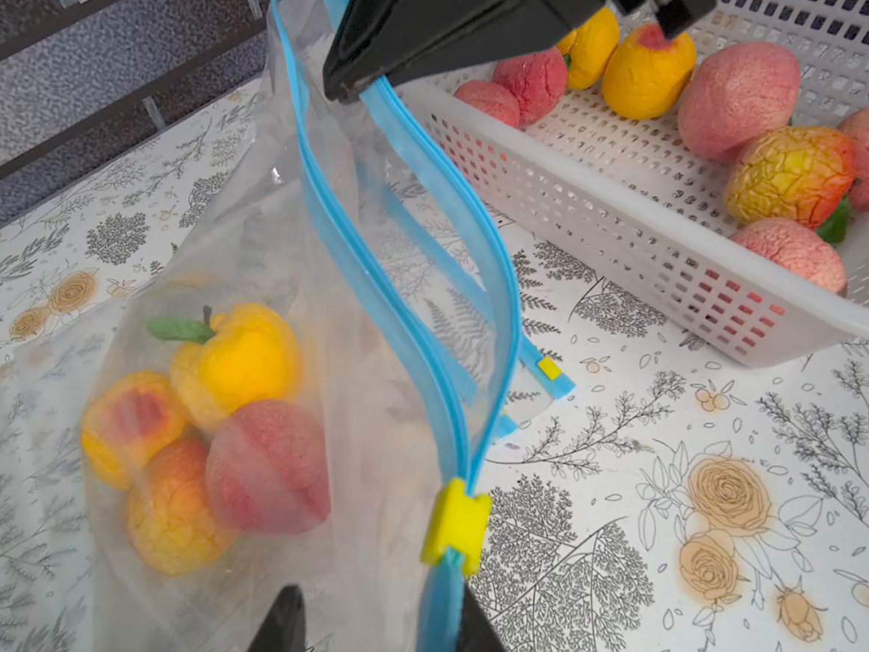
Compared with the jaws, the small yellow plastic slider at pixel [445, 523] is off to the right.
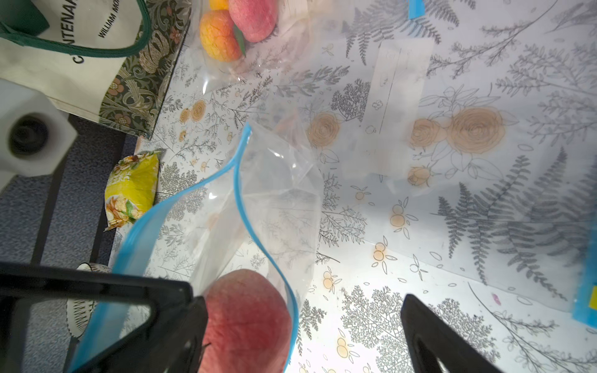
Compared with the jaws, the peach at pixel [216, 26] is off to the left.
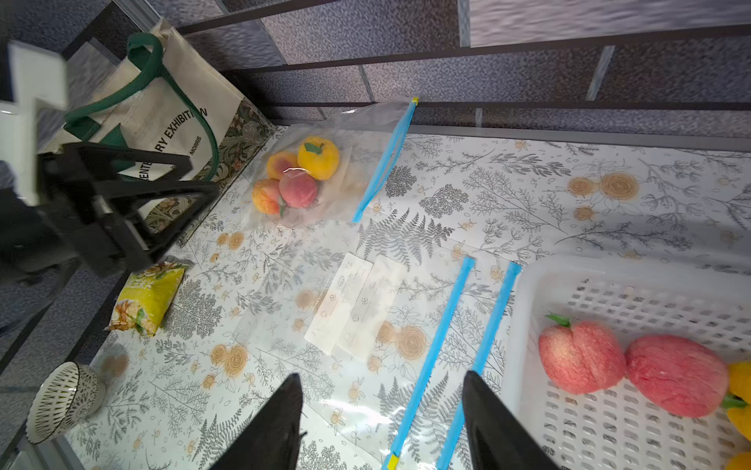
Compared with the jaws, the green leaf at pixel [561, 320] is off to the right.
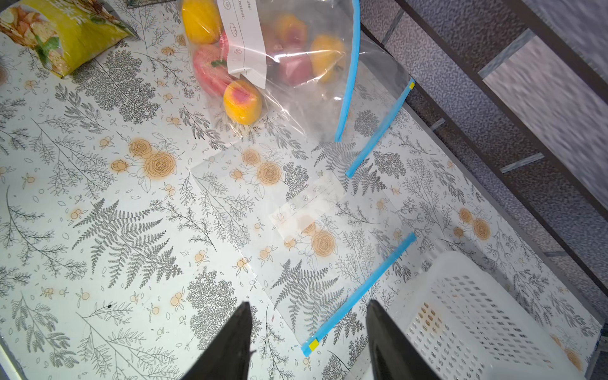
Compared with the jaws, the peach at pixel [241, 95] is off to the left.
